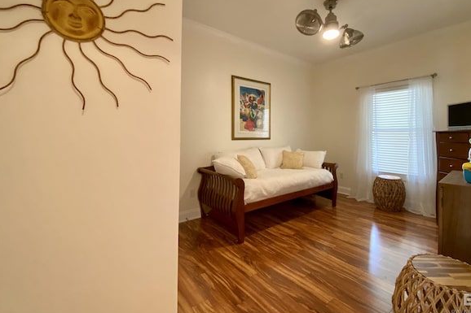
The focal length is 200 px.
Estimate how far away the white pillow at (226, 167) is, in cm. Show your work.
Opposite edges: (212, 162), (244, 171)
Physical size ≈ 40.6 cm
Size in pixels = √((244 - 212)² + (171 - 162)²) = 33 px
Distance from the camera = focal length × physical size / size in pixels = 200 × 40.6 / 33 = 246.1 cm
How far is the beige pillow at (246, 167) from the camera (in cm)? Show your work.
Opposite edges: (242, 155), (253, 178)
Physical size ≈ 33.7 cm
Size in pixels = √((253 - 242)² + (178 - 155)²) = 25 px
Distance from the camera = focal length × physical size / size in pixels = 200 × 33.7 / 25 = 269.6 cm
